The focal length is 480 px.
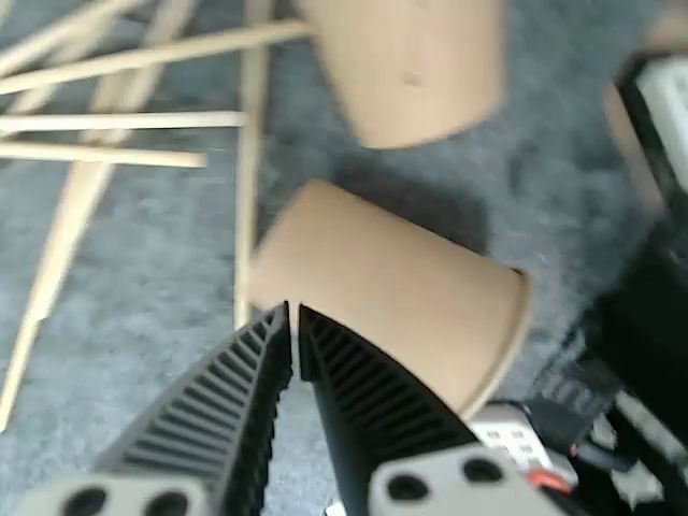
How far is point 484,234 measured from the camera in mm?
208

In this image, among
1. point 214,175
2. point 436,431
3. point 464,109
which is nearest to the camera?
point 436,431

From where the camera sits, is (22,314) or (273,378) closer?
(273,378)

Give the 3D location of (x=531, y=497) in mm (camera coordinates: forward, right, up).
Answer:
(69, 27, -34)

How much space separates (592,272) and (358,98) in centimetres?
12.6

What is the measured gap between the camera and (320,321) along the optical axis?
12.4cm

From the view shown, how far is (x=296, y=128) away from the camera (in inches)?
7.97

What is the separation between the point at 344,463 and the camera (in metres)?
0.088

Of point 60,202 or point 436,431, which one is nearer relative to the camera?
point 436,431

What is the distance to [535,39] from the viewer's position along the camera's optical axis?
186mm

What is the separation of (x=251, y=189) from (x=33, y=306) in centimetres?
12.6

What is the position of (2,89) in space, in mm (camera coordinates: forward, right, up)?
(210, -148, 74)

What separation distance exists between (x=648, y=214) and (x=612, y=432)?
10.3 centimetres

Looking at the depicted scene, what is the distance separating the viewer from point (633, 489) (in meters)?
0.227

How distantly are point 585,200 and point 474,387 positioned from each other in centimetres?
9.7

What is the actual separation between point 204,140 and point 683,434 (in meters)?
0.217

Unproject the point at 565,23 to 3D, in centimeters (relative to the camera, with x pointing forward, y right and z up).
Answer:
(18.3, 8.4, 8.9)

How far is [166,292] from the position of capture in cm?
22.7

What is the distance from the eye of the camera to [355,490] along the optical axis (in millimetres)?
81

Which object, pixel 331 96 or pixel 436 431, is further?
pixel 331 96

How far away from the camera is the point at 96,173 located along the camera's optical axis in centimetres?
21.5

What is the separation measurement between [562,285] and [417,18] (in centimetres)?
13.0

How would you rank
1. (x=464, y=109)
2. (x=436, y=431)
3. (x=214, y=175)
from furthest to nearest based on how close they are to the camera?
(x=214, y=175) → (x=464, y=109) → (x=436, y=431)
